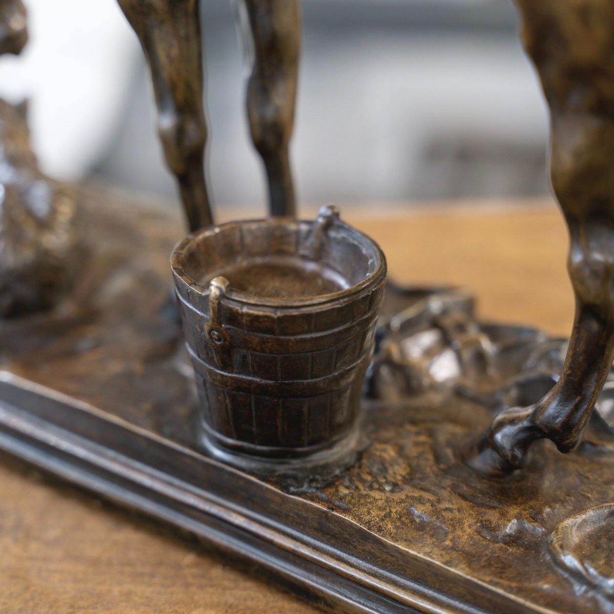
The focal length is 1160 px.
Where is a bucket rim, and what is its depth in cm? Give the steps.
Pixel: (277, 301)
Edge pixels: (171, 263), (386, 272)
Span in pixels = √((386 − 171)² + (272 − 263)²) = 215 px
Actual span ≈ 4.5 cm
Depth = focal length × actual span / span in pixels = 1160 × 4.5 / 215 = 24.3 cm
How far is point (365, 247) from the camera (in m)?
0.257
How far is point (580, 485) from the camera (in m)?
0.257
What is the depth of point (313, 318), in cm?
23.6
